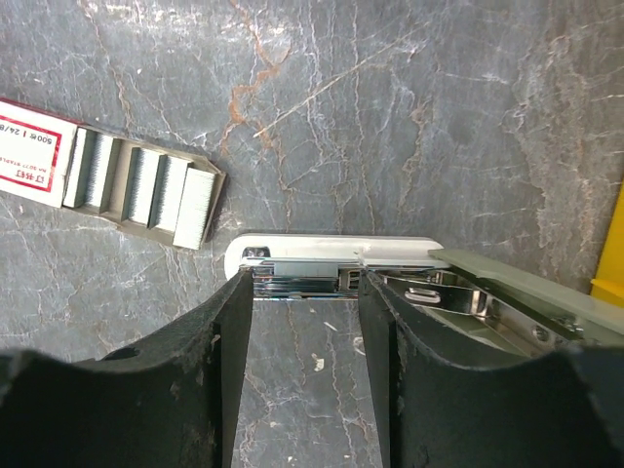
depth of the point at <102, 93> (millimeters)	169
depth of the point at <612, 291> (millimeters)	173
depth of the point at <356, 118> (millimeters)	174
depth of the point at <306, 199> (millimeters)	183
depth of the point at <129, 241> (millimeters)	186
depth of the point at <40, 119> (millimeters)	160
Euclidean distance the point at <612, 291> to the point at <102, 93> (millimeters)	248
depth reading for the point at <526, 144> (millimeters)	179
